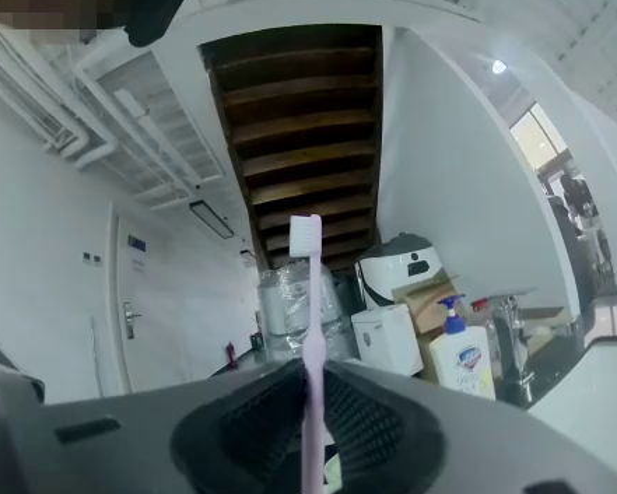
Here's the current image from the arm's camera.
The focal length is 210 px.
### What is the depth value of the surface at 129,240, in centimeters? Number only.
182.9

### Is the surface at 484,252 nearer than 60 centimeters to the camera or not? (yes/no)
no

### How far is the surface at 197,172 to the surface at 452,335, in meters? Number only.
2.797

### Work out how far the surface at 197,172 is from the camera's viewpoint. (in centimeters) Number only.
235.0

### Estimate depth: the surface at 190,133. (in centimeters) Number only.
183.1

